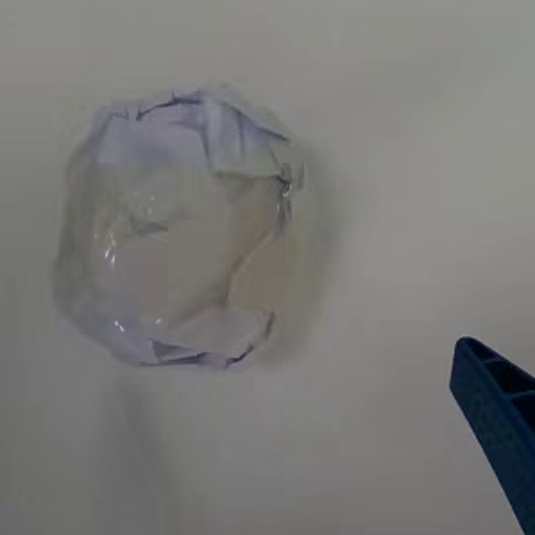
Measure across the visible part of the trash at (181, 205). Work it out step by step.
Actual size ≈ 7.3 cm
Opposite edges: (163, 364), (195, 92)
Size in pixels = √((195 − 163)² + (364 − 92)²) = 274 px
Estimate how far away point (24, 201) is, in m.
0.25
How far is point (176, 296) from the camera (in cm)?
17.3
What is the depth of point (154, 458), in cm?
21.9
